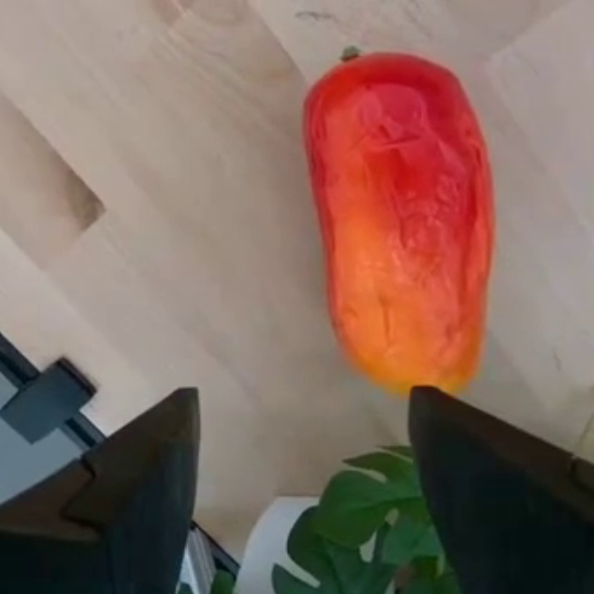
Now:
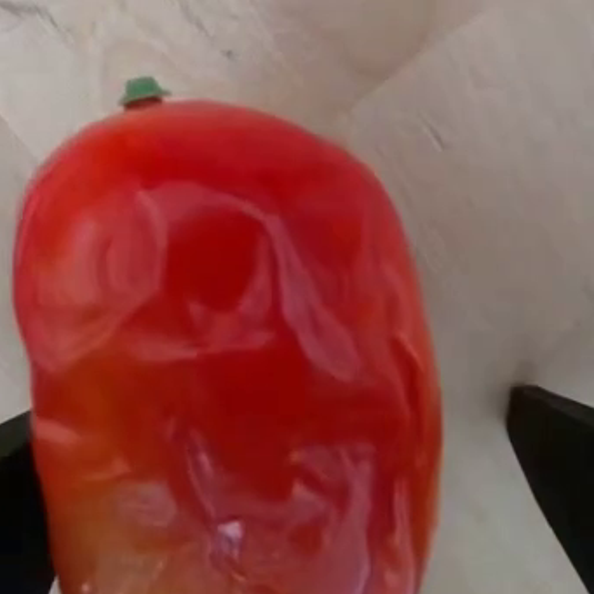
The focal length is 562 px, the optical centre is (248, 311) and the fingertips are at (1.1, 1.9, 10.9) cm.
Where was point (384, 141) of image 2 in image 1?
[506, 73]
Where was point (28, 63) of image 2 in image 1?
[320, 43]
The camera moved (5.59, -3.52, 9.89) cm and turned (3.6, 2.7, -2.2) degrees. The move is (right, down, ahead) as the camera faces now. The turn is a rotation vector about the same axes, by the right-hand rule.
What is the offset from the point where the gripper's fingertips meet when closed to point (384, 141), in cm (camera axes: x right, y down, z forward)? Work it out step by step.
In image 1: (506, 73)
Lens distortion: small
With the camera's turn undone = (506, 73) rotated by (-3.6, -2.7, 2.2) degrees = (477, 127)
Shift in x = 477 - 384 = 93 px
Pixels from centre = 477 - 248 = 229 px
Depth = (focal length × move right - pixels from centre × move ahead) / shift = (562 × 5.59 - 229 × 9.89) / 93 = (3141.58 - 2264.81) / 93 = 876.77 / 93 = 9.4 cm
Right of the camera = (x - centre x) × depth / focal length = (384 - 248) × 9.4 / 562 = 2.3 cm
Down from the camera = (y - centre y) × depth / focal length = (141 - 311) × 9.4 / 562 = -2.8 cm
Offset = (right, down, depth) - fingertips = (2.3, -2.8, 9.4) - (1.1, 1.9, 10.9) = (1.2, -4.7, -1.5) cm
Would closing now pinch that exact spot? no
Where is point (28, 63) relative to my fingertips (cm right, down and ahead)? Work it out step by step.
In image 1: (320, 43)
Lens distortion: small
With the camera's turn undone = (320, 43) rotated by (-3.6, -2.7, 2.2) degrees = (301, 89)
Shift in x = 301 - 28 = 273 px
Pixels from centre = 301 - 248 = 53 px
Depth = (focal length × move right - pixels from centre × move ahead) / shift = (562 × 5.59 - 53 × 9.89) / 273 = (3141.58 - 524.17) / 273 = 2617.41 / 273 = 9.6 cm
Right of the camera = (x - centre x) × depth / focal length = (28 - 248) × 9.6 / 562 = -3.8 cm
Down from the camera = (y - centre y) × depth / focal length = (63 - 311) × 9.6 / 562 = -4.2 cm
Offset = (right, down, depth) - fingertips = (-3.8, -4.2, 9.6) - (1.1, 1.9, 10.9) = (-4.9, -6.1, -1.3) cm
Would closing now pinch that exact spot? no
